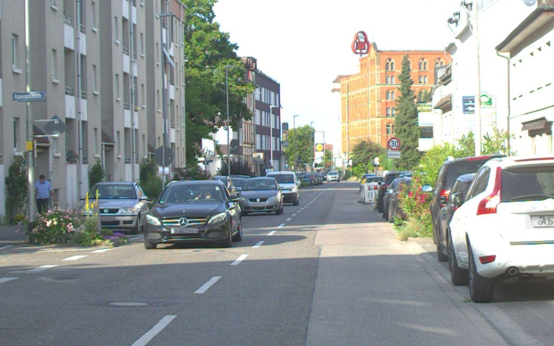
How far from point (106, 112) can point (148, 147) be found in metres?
14.8

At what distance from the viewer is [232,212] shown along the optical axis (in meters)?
30.8

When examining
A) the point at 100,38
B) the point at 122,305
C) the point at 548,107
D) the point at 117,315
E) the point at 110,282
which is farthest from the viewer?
the point at 100,38

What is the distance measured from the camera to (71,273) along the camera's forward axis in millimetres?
22629

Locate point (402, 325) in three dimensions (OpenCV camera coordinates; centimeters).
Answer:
(126, 152, 1484)

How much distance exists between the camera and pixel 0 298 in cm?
1815

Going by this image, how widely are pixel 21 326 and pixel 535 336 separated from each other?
5.01 meters

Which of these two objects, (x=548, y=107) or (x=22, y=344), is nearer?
(x=22, y=344)

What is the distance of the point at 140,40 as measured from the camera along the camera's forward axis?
76017 millimetres

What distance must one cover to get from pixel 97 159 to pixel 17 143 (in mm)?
15557

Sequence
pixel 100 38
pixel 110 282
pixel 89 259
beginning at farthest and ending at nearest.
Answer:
pixel 100 38 > pixel 89 259 > pixel 110 282

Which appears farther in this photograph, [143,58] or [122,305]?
[143,58]

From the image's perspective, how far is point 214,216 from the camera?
30628mm

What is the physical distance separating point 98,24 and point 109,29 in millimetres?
2558

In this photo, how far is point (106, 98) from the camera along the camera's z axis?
2532 inches

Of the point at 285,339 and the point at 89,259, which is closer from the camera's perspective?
the point at 285,339

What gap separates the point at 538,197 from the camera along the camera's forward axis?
16267mm

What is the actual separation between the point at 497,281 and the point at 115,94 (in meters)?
54.9

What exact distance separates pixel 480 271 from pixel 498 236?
3261mm

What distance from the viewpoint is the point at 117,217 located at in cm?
3830

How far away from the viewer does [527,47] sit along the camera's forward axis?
6368cm

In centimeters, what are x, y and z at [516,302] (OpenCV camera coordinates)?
(279, 151, 1723)

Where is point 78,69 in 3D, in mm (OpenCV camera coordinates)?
(-8086, -4175, 60232)
